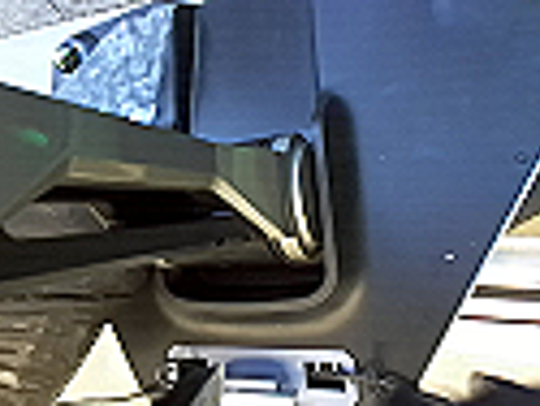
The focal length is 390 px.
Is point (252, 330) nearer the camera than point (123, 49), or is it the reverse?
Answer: The nearer one is point (252, 330).
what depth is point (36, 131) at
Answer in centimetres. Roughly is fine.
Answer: About 15 cm.
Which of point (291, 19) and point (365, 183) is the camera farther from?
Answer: I'd go with point (291, 19).
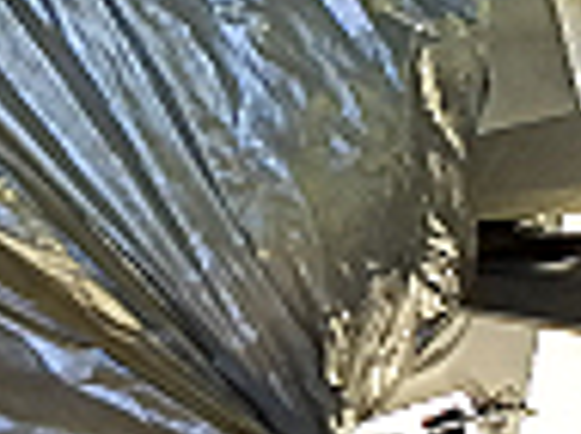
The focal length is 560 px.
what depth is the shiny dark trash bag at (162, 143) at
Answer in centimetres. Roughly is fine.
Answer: About 13 cm.
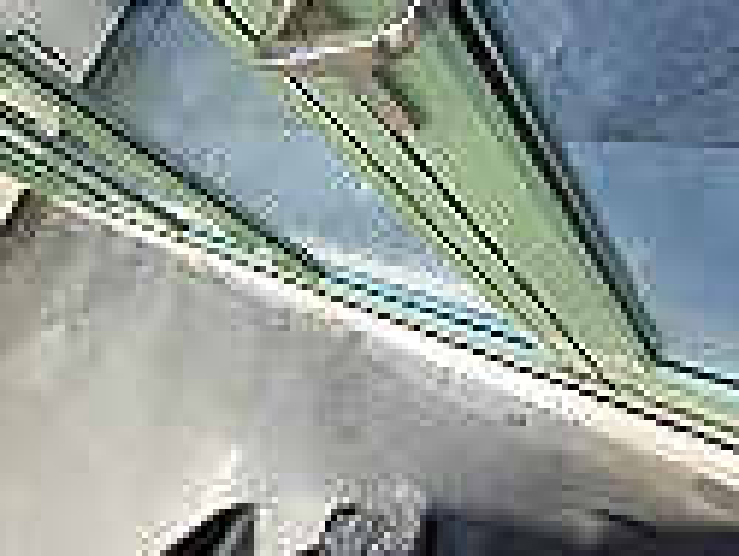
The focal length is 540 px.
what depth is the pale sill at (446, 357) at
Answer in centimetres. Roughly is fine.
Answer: About 137 cm.
